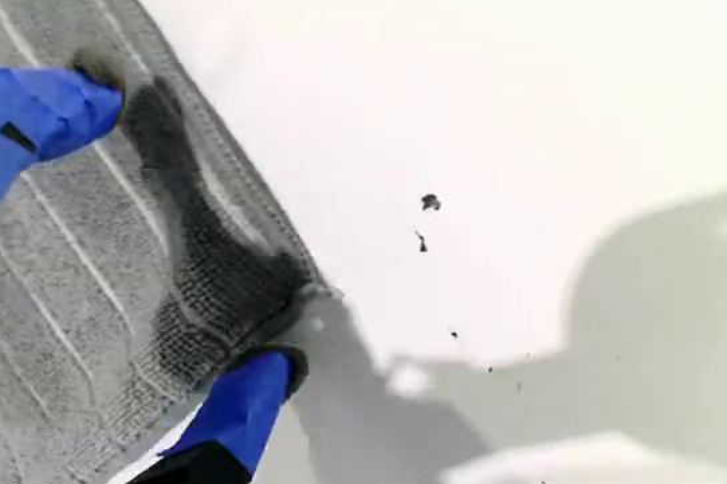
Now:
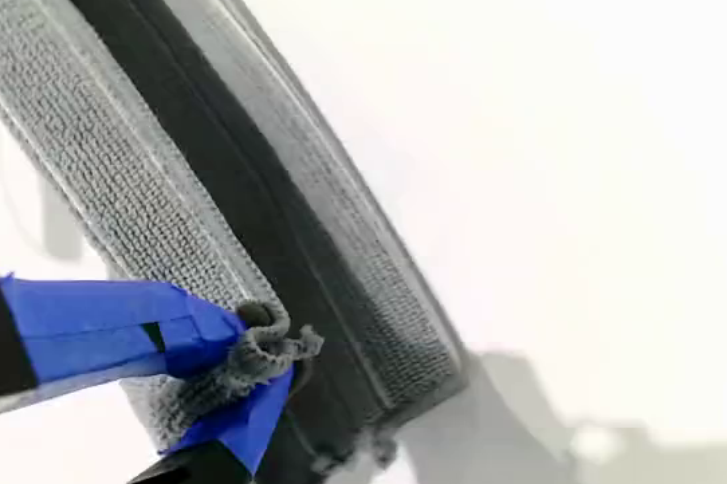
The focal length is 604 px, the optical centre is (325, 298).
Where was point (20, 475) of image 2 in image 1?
out of view
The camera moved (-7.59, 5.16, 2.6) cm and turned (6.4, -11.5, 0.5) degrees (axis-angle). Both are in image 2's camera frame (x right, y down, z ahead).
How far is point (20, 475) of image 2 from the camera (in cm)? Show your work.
Same point in image 1: out of view, so can't triangulate
Estimated depth ~ 26.5 cm
